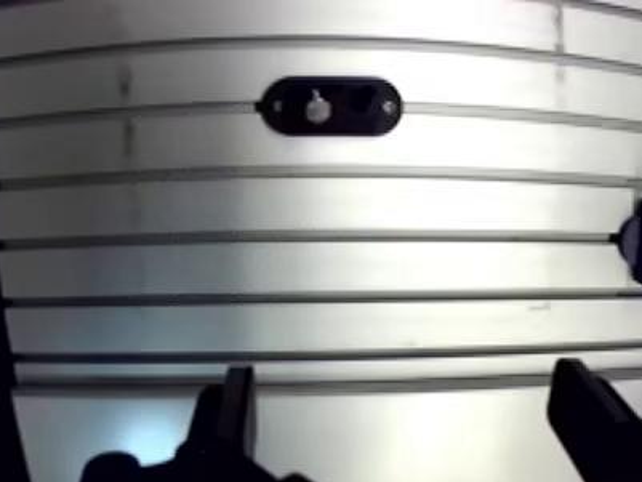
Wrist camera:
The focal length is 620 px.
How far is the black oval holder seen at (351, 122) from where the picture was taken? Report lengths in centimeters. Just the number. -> 43.9
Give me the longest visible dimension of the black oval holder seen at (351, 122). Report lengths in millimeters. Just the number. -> 110
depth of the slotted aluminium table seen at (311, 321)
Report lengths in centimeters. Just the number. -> 49.8
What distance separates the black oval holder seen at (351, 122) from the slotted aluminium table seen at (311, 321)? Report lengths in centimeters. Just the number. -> 16.1
